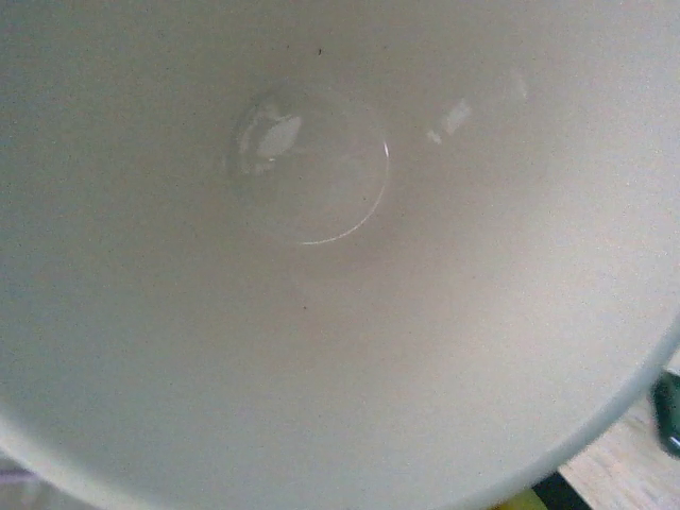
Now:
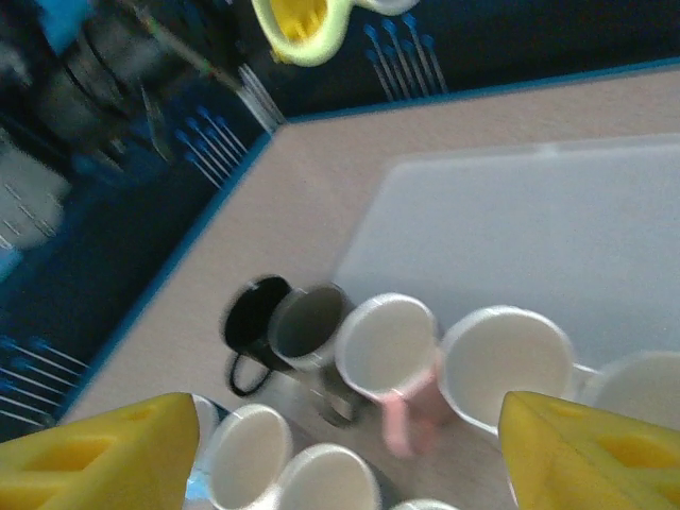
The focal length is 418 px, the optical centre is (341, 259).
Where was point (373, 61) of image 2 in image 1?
out of view
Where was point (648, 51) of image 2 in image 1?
out of view
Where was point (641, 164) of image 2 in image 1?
out of view
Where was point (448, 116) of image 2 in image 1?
out of view
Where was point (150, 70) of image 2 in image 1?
out of view
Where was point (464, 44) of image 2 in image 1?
out of view
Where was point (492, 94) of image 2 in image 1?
out of view
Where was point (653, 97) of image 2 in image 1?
out of view
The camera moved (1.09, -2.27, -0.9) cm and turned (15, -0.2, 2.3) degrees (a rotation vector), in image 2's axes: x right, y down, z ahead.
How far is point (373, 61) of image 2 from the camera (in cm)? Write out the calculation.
Match in image 1: out of view, so can't triangulate
Estimated depth ≈ 72.6 cm
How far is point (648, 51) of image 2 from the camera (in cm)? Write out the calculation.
Match in image 1: out of view, so can't triangulate
Estimated depth ≈ 51.9 cm
